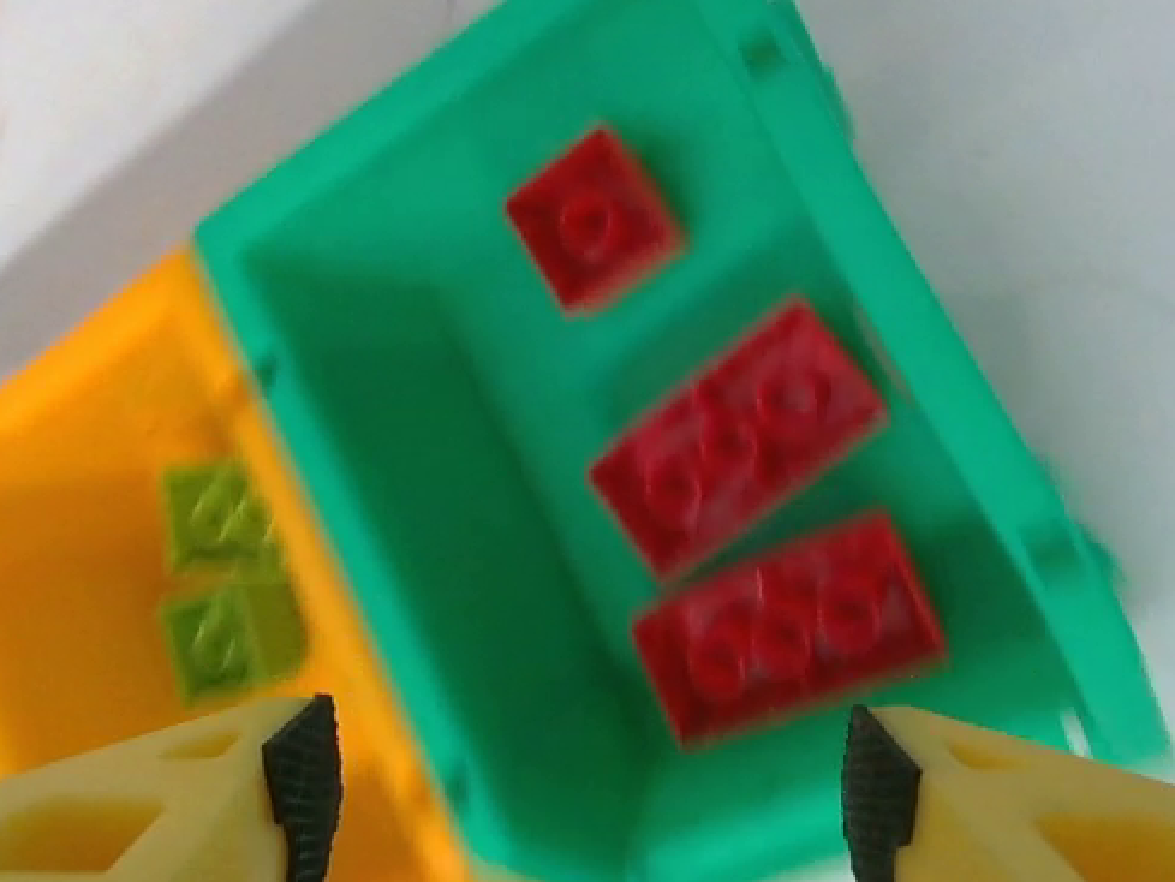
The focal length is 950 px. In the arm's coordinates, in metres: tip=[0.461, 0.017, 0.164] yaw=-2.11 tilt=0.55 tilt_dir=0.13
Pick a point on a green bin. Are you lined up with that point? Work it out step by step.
Green bin: at (440, 481)
Where the gripper would land: (789, 539)
Gap right in the image ≈ -0.074 m
Gap up in the image ≈ 0.011 m
Image right, in the arm's axes = (cos(yaw), sin(yaw)) = (cos(-2.11), sin(-2.11)) = (-0.513, -0.858)
Image up, in the arm's axes = (-sin(yaw), cos(yaw)) = (0.858, -0.513)
Move = gap right × image right + gap up × image up = -0.074 × (-0.513, -0.858) + 0.011 × (0.858, -0.513) = (0.047, 0.058) m
Target = tip + move = (0.461, 0.017) + (0.047, 0.058) = (0.508, 0.075) m
Distance to move = √(0.047² + 0.058²) = 0.075 m
Lined up (within 0.02 m)? 0.075 ≥ 0.02, so no
